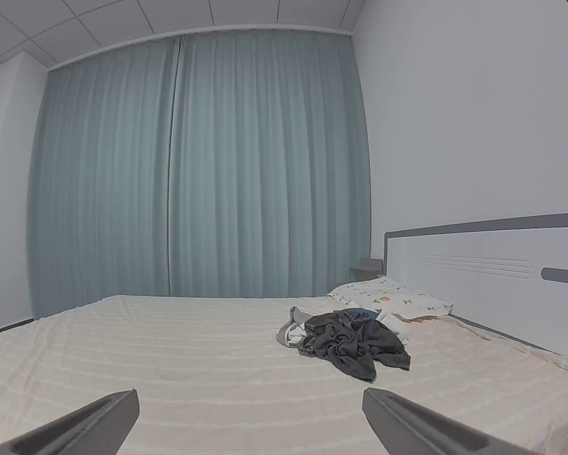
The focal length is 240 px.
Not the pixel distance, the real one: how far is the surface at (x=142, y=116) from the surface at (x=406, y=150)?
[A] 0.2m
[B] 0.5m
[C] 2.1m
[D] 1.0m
C
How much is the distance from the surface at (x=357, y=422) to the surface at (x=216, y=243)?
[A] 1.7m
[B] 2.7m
A
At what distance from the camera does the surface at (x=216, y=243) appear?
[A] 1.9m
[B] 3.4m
A
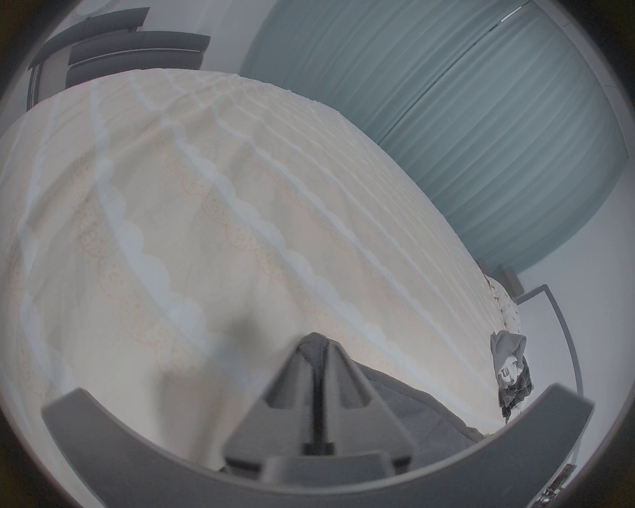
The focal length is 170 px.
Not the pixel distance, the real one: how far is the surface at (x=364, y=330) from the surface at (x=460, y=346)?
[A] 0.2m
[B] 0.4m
A
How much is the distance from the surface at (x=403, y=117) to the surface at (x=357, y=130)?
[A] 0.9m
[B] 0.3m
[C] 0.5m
C
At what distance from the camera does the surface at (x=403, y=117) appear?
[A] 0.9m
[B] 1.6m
A
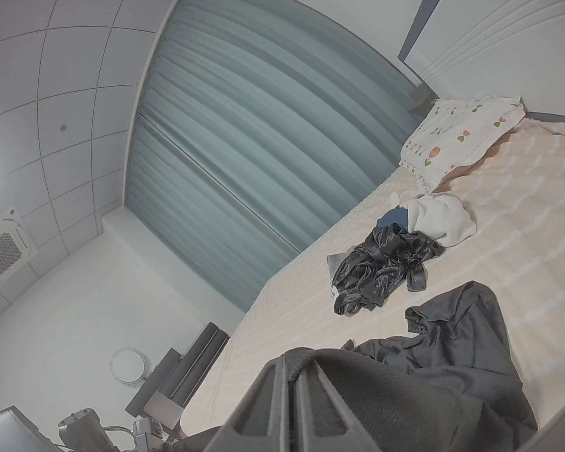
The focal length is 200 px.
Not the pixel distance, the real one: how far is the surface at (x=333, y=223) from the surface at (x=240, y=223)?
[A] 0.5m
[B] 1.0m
B
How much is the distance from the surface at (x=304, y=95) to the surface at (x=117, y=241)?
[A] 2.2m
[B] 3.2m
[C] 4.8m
B
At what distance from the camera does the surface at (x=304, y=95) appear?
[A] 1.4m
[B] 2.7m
A
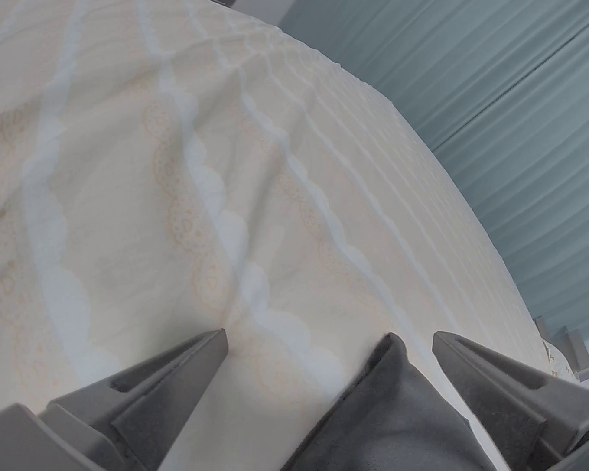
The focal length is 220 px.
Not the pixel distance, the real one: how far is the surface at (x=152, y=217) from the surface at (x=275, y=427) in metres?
0.1m
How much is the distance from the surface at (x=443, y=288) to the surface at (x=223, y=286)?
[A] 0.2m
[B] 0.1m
A
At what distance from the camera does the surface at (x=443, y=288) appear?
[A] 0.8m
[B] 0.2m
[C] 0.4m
B
